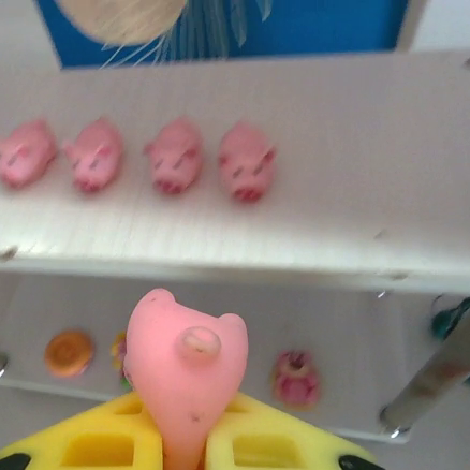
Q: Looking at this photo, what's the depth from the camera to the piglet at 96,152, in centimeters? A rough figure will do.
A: About 25 cm
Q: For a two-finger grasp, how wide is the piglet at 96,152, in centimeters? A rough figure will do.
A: About 4 cm
